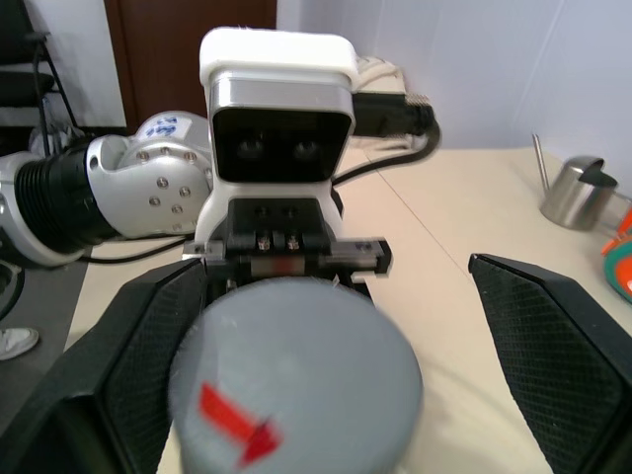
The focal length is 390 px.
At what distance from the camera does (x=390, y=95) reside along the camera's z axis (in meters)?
0.14

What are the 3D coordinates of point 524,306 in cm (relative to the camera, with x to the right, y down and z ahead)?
(4.3, 1.4, 7.8)

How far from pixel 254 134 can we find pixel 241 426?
0.08 m

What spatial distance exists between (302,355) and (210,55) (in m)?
0.08

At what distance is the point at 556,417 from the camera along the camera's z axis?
6.8cm

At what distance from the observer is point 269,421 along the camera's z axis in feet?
0.21

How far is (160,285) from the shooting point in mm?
73

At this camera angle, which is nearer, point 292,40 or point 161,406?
point 161,406

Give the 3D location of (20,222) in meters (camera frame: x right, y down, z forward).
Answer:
(-0.146, -0.007, 0.195)

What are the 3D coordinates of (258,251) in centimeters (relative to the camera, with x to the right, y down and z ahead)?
(-1.7, 0.5, 12.8)

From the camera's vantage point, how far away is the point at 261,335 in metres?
0.08

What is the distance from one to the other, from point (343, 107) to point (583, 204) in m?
0.56

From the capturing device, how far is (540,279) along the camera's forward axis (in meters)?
0.08

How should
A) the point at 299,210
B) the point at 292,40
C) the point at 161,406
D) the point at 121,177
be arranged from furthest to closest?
the point at 121,177, the point at 299,210, the point at 292,40, the point at 161,406

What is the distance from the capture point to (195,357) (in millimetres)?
74

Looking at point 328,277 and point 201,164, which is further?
point 201,164

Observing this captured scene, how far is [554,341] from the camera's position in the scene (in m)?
0.07

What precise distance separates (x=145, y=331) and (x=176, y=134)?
5.97 inches

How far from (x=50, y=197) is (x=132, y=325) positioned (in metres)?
0.17

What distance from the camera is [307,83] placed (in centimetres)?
11.0

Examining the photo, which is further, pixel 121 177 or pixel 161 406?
pixel 121 177

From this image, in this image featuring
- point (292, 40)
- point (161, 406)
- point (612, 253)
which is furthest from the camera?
point (612, 253)
